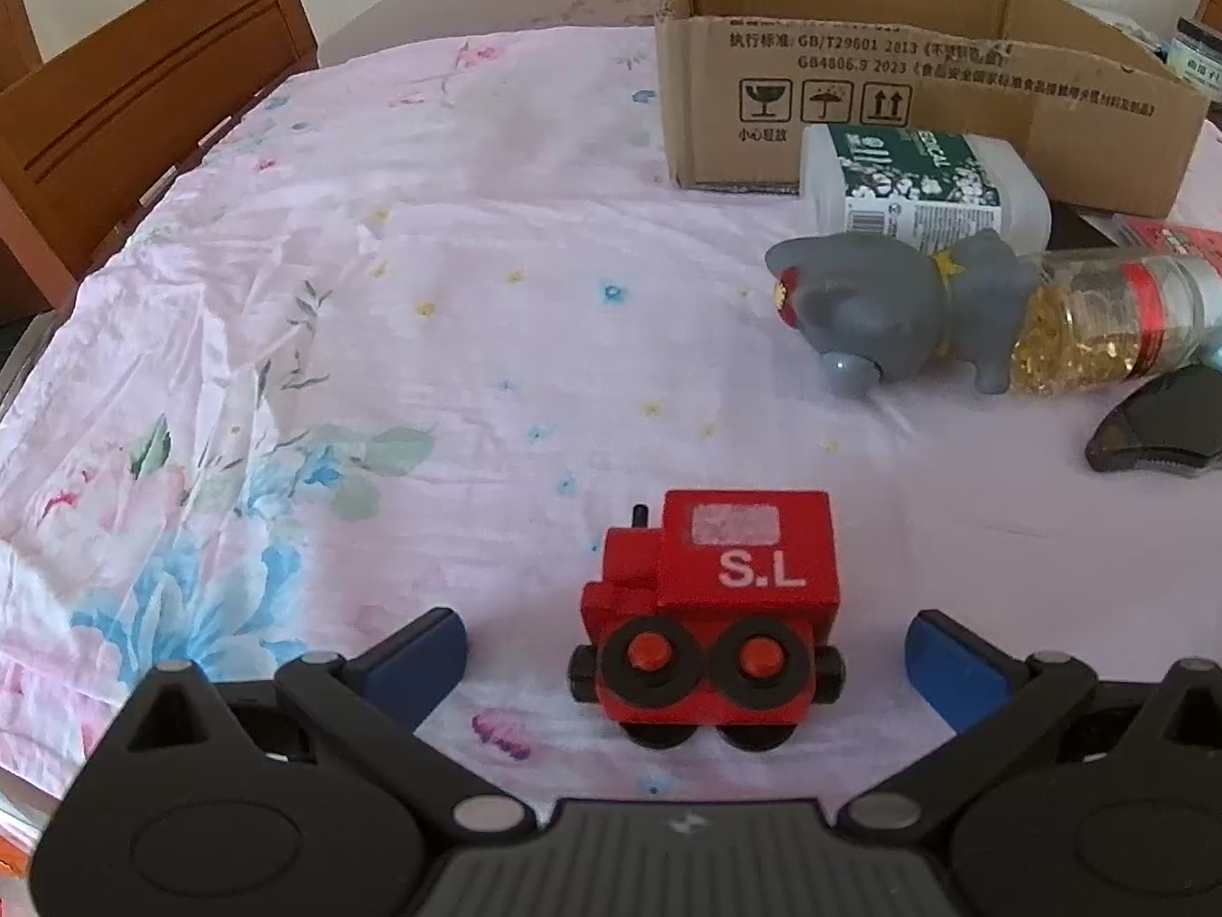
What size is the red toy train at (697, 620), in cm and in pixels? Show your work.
Actual size ≈ 4.8 cm
Edge pixels: (582, 620), (834, 620)
Apparent size = 834 - 582 = 252 px
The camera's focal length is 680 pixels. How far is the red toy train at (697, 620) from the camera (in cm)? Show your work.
Depth = focal length × actual size / apparent size = 680 × 4.8 / 252 = 13.0 cm
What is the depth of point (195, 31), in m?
0.368
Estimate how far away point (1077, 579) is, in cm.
15.6
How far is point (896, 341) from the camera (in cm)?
16.7
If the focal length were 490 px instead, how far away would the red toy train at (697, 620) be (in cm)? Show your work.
Depth = focal length × actual size / apparent size = 490 × 4.8 / 252 = 9.3 cm
